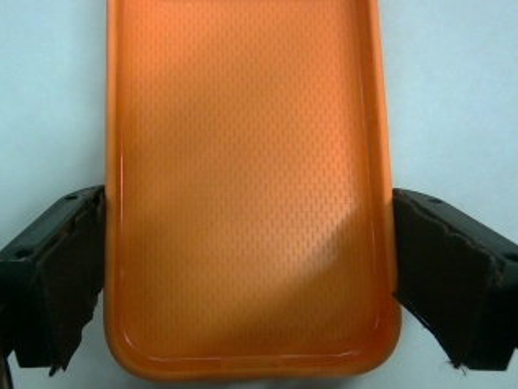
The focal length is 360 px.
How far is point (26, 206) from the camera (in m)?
0.12
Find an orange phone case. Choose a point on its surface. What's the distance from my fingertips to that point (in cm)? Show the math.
Where the fingertips would meet: pixel (246, 216), depth: about 11.2 cm
Orange phone case: pixel (250, 267), depth: about 8.6 cm
Forward = object depth - fingertip depth = 8.6 - 11.2 = -2.6 cm
Right of the fingertips: about -0.1 cm
Down from the fingertips: about 1.1 cm
Distance = sqrt(forward^2 + right^2 + down^2) = sqrt((-2.6)^2 + (-0.1)^2 + 1.1^2) = 2.8 cm
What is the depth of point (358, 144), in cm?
8.8
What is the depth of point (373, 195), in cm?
8.6
